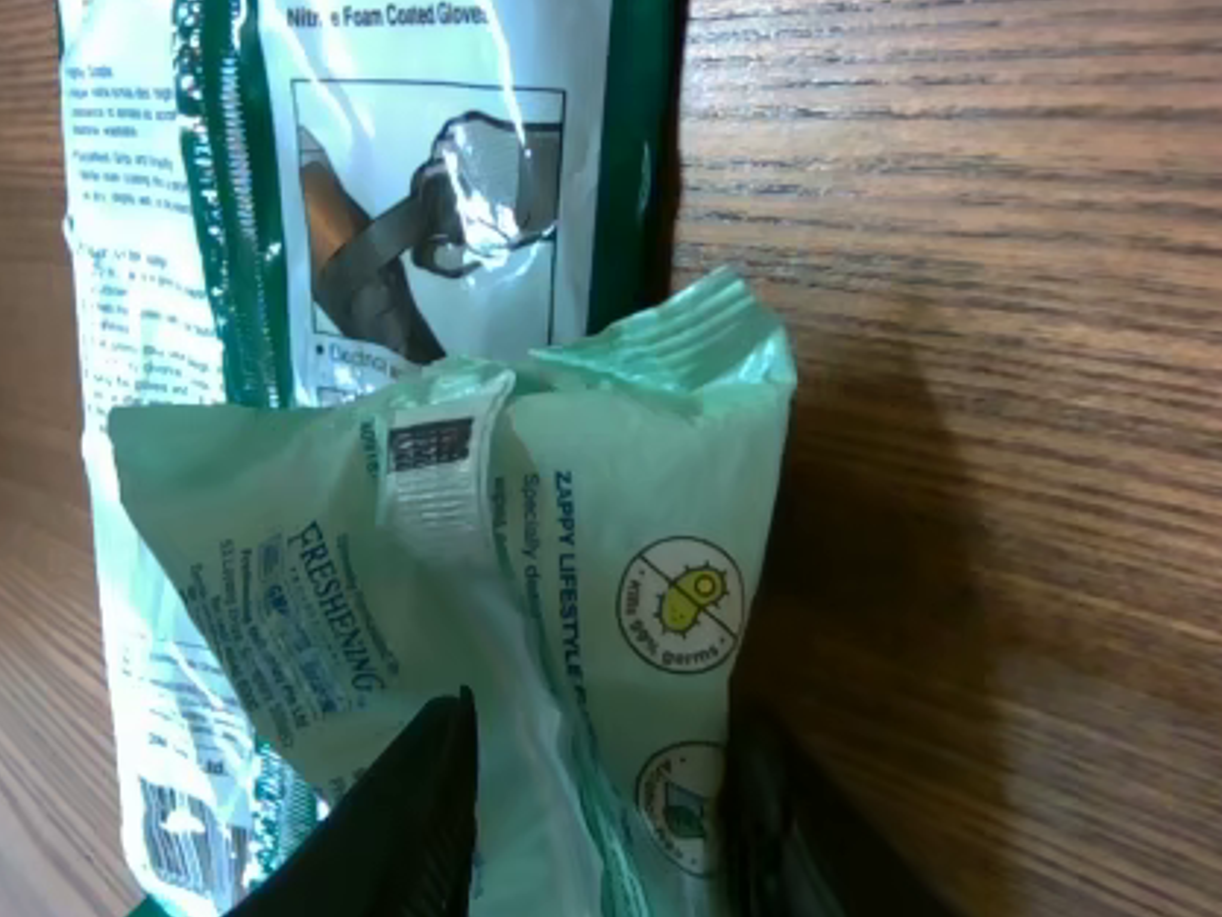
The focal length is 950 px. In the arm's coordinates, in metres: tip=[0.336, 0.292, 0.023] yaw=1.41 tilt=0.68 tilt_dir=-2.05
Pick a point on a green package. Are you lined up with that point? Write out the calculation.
Green package: at (487, 528)
Where the gripper would land if lowered straight down: (598, 742)
Offset right in the image ≈ -0.007 m
Offset up in the image ≈ 0.023 m
Image right, in the arm's axes = (cos(yaw), sin(yaw)) = (cos(1.41), sin(1.41)) = (0.160, 0.987)
Image up, in the arm's axes = (-sin(yaw), cos(yaw)) = (-0.987, 0.160)
Move = offset right · image right + offset up · image up = -0.007 · (0.160, 0.987) + 0.023 · (-0.987, 0.160) = (-0.024, -0.003) m
Goal = tip + move = (0.336, 0.292) + (-0.024, -0.003) = (0.312, 0.289) m
Distance to move = √((-0.024)² + (-0.003)²) = 0.024 m
Lined up (within 0.02 m)? 0.024 ≥ 0.02, so no
